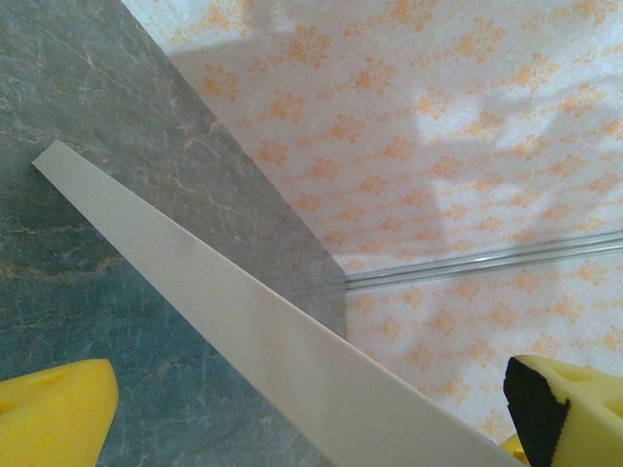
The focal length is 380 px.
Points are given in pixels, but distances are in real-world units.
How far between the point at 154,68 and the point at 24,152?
0.667 ft

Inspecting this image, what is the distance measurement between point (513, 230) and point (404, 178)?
312 mm

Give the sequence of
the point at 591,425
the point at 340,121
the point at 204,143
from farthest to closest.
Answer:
the point at 340,121, the point at 204,143, the point at 591,425

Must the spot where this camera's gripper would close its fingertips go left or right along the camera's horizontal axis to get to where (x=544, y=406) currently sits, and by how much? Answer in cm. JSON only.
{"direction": "right", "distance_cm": 4.8}

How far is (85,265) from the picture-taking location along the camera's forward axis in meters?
0.30

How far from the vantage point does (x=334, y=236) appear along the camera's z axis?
831mm

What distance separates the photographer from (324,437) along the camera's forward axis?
0.11 metres

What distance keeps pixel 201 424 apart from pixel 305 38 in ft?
1.44

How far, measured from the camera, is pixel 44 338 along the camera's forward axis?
265 millimetres

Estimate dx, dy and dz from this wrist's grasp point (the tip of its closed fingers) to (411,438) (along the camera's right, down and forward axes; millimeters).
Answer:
(26, 18, 4)

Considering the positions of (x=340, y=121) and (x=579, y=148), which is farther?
(x=579, y=148)

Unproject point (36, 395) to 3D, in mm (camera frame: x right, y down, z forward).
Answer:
(-51, 31, 72)

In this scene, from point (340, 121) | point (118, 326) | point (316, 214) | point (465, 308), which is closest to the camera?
point (118, 326)

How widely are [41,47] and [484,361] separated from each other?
34.39 inches

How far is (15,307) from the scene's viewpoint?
25.1 centimetres

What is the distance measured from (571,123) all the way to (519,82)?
127mm

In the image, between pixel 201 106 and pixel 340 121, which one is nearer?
pixel 201 106

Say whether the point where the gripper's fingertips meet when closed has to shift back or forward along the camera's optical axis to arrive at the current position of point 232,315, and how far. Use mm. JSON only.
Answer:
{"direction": "forward", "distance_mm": 49}

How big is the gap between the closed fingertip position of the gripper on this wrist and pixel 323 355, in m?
0.03

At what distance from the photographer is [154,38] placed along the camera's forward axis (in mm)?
438

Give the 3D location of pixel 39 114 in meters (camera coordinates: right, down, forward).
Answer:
(-0.206, -0.093, 0.292)

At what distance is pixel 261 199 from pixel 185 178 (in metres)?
0.18

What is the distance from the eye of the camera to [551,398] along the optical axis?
0.250ft

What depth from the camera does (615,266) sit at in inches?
30.73

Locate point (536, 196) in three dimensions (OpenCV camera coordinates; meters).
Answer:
(0.419, -0.070, 0.691)

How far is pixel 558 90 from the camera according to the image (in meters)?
0.50
